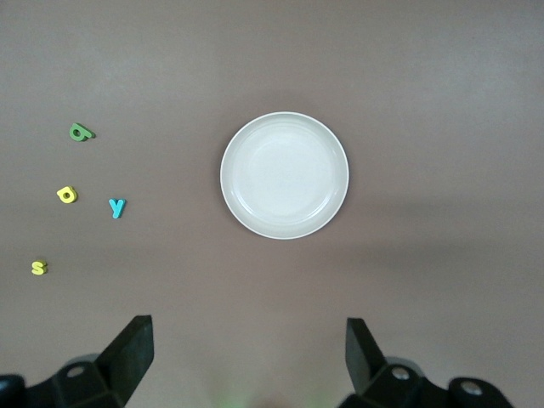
From where the picture was taken, point (359,59) is about 0.489 meters away.
A straight line from point (26,76) to the beige plate located at (284,175) would be 0.422 meters long.
The beige plate located at (284,175) has a depth from the camera of 0.528 meters.
The estimated distance from point (359,59) to point (303,19) is 0.102 meters.
The distance from the camera to point (277,67) is 0.493 meters.
Straight-line distance, point (461,356) to point (370,277): 0.244 meters.
Of point (303,19) and point (370,277), the shallower in depth is point (303,19).
Between point (391,211) and point (277,67), the distance is 0.292 meters.
